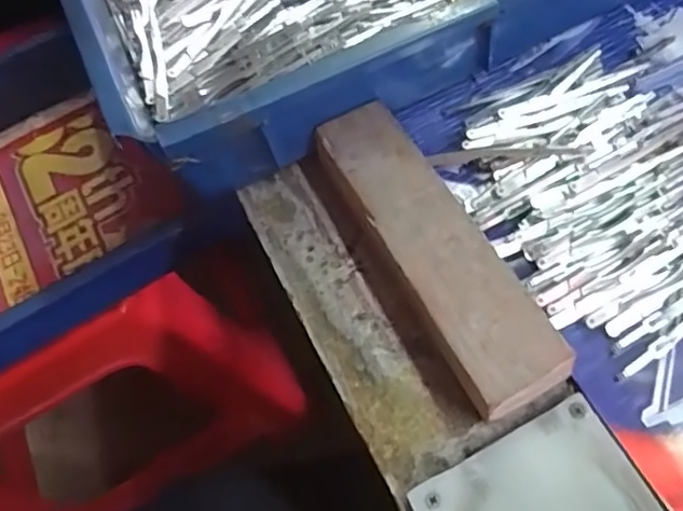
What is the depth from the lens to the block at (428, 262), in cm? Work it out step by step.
Opposite edges: (347, 115), (537, 401)
True size across the view ~ 18.4 cm
Apparent size = sqrt((537 - 347)**2 + (401 - 115)**2) = 343 px
Focal length ~ 610 px
Distance = focal length * true size / apparent size = 610 * 18.4 / 343 = 32.7 cm
